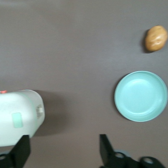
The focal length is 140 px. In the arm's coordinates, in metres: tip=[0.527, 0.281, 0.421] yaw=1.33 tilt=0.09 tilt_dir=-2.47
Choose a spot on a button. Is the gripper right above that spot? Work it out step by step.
Button: at (16, 119)
Where the gripper would land: (80, 92)
Gap right in the image: about -0.179 m
Gap up in the image: about -0.055 m
Image right, in the arm's axes = (cos(yaw), sin(yaw)) = (cos(1.33), sin(1.33)) = (0.238, 0.971)
Image up, in the arm's axes = (-sin(yaw), cos(yaw)) = (-0.971, 0.238)
Move = gap right * image right + gap up * image up = -0.179 * (0.238, 0.971) + (-0.055) * (-0.971, 0.238) = (0.011, -0.187) m
Target = tip + move = (0.527, 0.281) + (0.011, -0.187) = (0.538, 0.094) m
Distance to move = sqrt(0.011^2 + (-0.187)^2) = 0.187 m
Lined up (within 0.02 m)? 0.187 >= 0.02, so no
